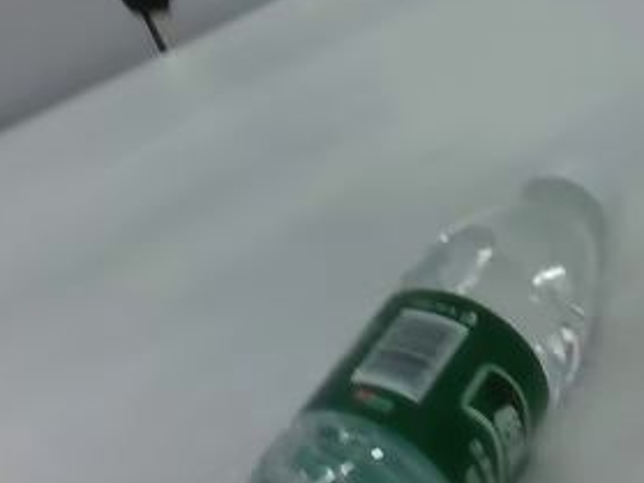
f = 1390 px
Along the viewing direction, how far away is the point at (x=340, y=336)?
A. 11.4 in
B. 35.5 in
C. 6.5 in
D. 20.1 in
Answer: D
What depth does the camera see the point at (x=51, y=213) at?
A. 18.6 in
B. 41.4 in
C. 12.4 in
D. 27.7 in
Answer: D
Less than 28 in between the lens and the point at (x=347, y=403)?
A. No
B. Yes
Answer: B
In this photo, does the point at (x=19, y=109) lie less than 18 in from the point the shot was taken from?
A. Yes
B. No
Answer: B
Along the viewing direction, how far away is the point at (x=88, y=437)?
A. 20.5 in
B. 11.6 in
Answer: A
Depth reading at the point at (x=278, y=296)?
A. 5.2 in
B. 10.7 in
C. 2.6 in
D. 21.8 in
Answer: D
